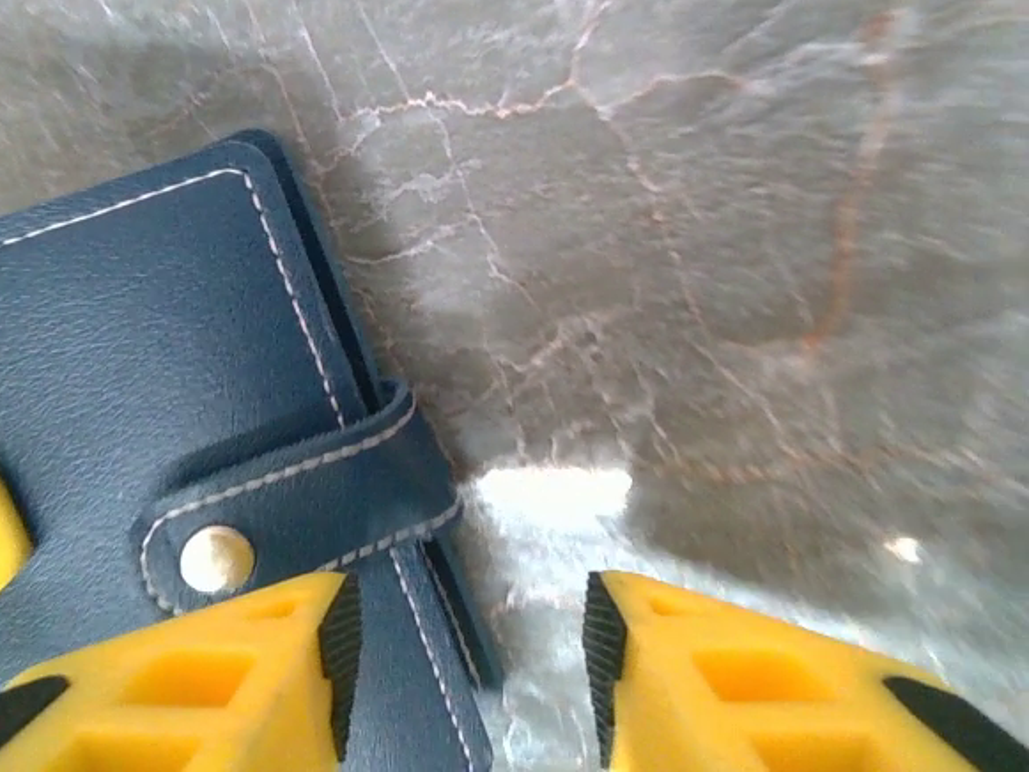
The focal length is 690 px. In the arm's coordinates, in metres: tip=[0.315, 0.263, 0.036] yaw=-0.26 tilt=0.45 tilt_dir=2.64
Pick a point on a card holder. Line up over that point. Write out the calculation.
Card holder: at (137, 346)
Where the gripper would land: (521, 528)
Error right in the picture: about -0.048 m
Error up in the picture: about 0.033 m
Picture right, in the arm's axes = (cos(yaw), sin(yaw)) = (cos(-0.26), sin(-0.26)) = (0.966, -0.257)
Picture up, in the arm's axes = (-sin(yaw), cos(yaw)) = (0.257, 0.966)
Move = error right * picture right + error up * picture up = -0.048 * (0.966, -0.257) + 0.033 * (0.257, 0.966) = (-0.038, 0.044) m
Goal = tip + move = (0.315, 0.263) + (-0.038, 0.044) = (0.277, 0.307) m
Distance to move = sqrt((-0.038)^2 + 0.044^2) = 0.058 m
Already lined up (within 0.02 m)? 0.058 >= 0.02, so no
